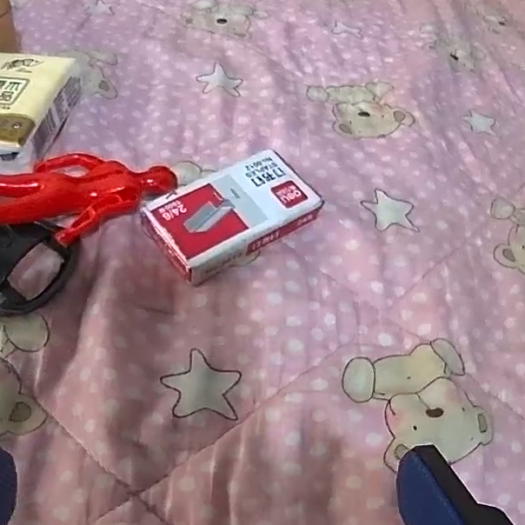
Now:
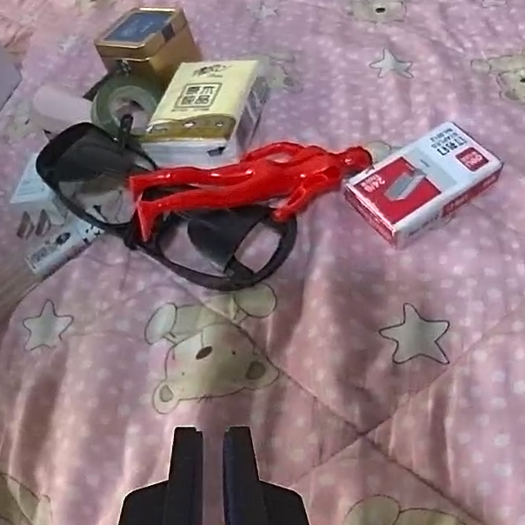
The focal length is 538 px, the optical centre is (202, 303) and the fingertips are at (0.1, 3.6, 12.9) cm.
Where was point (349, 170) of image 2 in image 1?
[149, 193]
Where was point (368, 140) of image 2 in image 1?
[177, 161]
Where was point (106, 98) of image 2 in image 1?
out of view
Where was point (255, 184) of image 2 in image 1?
[41, 200]
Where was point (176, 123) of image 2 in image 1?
out of view
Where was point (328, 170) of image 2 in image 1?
[125, 191]
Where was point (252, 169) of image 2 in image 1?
[40, 181]
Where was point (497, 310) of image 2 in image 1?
[297, 364]
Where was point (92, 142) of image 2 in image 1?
out of view
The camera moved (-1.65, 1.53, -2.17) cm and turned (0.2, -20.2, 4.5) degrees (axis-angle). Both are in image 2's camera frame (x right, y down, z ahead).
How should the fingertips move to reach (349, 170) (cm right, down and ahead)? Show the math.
In image 1: (149, 193)
Lens distortion: too large to triangulate
Estimated depth ≈ 24.6 cm
Right of the camera ≈ 7.1 cm
Down from the camera ≈ -6.4 cm
From the fingertips = (right, down, depth) - fingertips = (7.1, -6.4, 24.6) - (0.1, 3.6, 12.9) = (7.0, -10.0, 11.7) cm
Between the fingers? no
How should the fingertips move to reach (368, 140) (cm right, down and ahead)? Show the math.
In image 1: (177, 161)
Lens distortion: too large to triangulate
Estimated depth ≈ 26.7 cm
Right of the camera ≈ 8.8 cm
Down from the camera ≈ -8.7 cm
From the fingertips = (right, down, depth) - fingertips = (8.8, -8.7, 26.7) - (0.1, 3.6, 12.9) = (8.7, -12.3, 13.8) cm
Between the fingers? no
